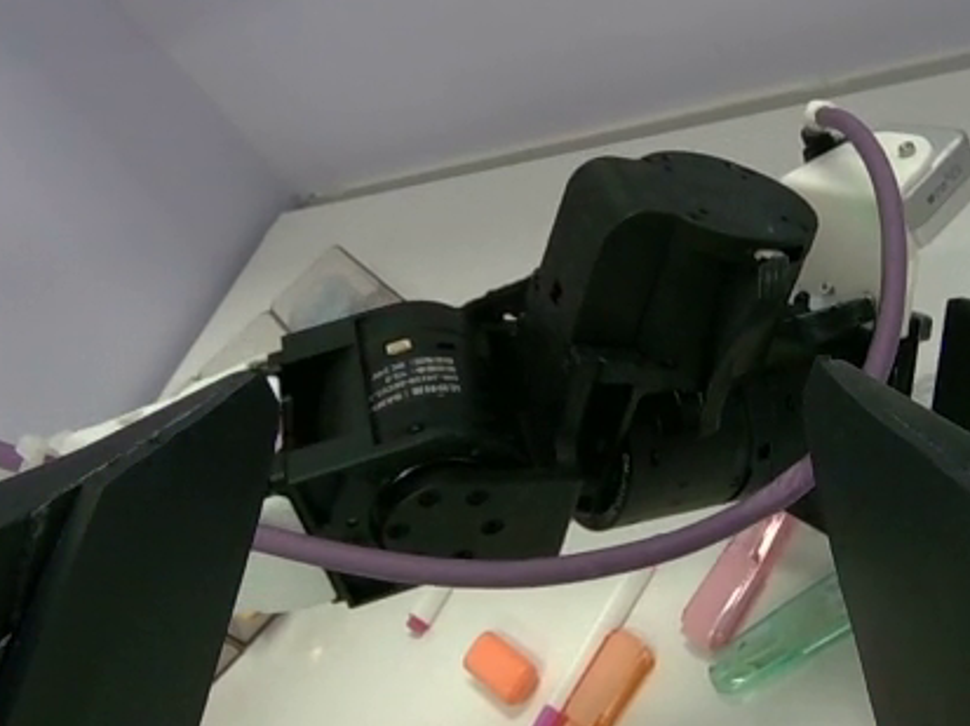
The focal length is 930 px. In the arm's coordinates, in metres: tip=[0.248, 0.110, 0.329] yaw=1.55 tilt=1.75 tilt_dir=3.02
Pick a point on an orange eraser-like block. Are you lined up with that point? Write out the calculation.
Orange eraser-like block: pixel (496, 661)
Where the gripper would land if lowered straight down: below the picture
Error right in the picture ~ -0.203 m
Error up in the picture ~ 0.144 m
Picture right, in the arm's axes = (cos(yaw), sin(yaw)) = (cos(1.55), sin(1.55)) = (0.021, 1.000)
Picture up, in the arm's axes = (-sin(yaw), cos(yaw)) = (-1.000, 0.021)
Move = error right * picture right + error up * picture up = -0.203 * (0.021, 1.000) + 0.144 * (-1.000, 0.021) = (-0.148, -0.200) m
Goal = tip + move = (0.248, 0.110) + (-0.148, -0.200) = (0.100, -0.090) m
Distance to move = sqrt((-0.148)**2 + (-0.200)**2) = 0.249 m
Lined up (within 0.02 m)? 0.249 >= 0.02, so no
